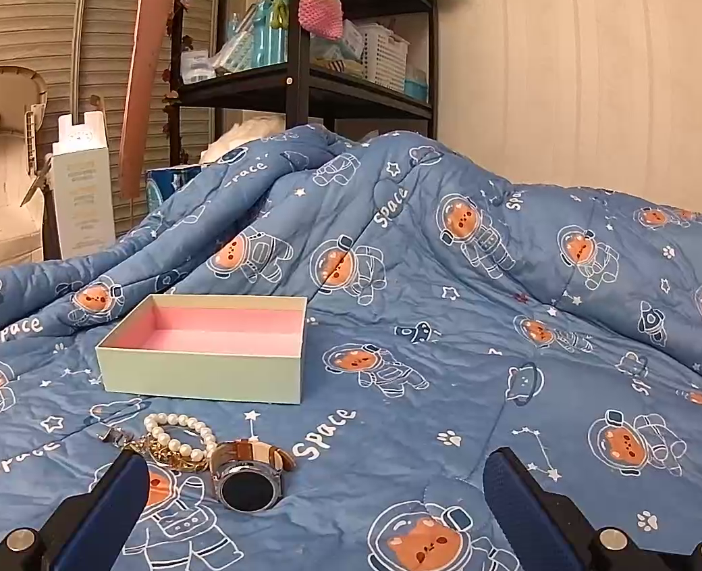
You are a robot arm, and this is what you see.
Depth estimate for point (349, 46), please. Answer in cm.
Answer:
104.9
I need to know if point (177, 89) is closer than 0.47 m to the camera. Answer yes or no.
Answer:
no
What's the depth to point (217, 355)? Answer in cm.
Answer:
34.2
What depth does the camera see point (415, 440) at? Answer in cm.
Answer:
32.0
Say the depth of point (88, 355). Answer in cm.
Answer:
39.4
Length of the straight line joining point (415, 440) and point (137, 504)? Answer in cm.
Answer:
26.8
